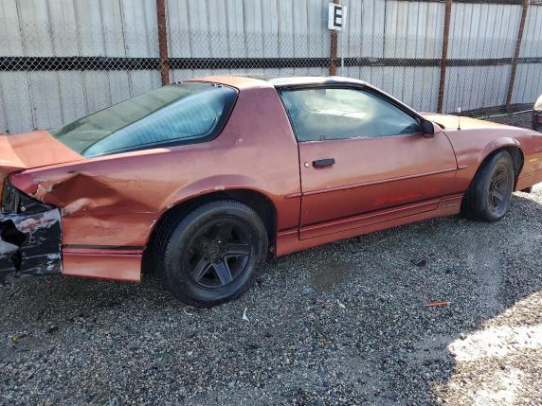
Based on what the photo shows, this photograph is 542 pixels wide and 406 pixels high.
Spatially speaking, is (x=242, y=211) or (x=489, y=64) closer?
(x=242, y=211)

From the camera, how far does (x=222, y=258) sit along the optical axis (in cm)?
281

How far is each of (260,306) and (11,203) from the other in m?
1.53

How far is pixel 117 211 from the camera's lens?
7.87ft

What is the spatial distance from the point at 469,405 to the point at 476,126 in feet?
8.80

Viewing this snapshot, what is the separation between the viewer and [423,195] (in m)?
3.61

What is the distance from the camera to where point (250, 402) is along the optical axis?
206cm

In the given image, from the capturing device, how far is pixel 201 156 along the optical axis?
2588mm

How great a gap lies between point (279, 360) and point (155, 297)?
3.22ft

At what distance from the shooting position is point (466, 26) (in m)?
9.29

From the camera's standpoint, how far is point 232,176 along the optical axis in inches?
105

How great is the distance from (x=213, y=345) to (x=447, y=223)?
2.70m

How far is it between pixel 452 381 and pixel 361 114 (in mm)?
1927

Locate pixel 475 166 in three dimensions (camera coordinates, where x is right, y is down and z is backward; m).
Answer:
(1.75, -0.32, -3.86)

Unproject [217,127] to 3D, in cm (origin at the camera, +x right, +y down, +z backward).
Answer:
(-33, -47, -273)

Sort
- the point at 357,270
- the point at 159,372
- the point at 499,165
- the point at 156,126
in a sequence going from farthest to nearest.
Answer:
the point at 499,165 > the point at 357,270 > the point at 156,126 > the point at 159,372

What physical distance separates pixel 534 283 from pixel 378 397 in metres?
1.76

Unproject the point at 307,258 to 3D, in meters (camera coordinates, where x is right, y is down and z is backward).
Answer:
(0.28, 0.44, -3.49)

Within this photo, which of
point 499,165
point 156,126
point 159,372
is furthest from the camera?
point 499,165

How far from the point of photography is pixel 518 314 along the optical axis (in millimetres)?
2805

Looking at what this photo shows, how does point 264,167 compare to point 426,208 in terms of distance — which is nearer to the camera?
point 264,167

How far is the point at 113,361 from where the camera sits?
2.31m

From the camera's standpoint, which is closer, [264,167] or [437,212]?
[264,167]
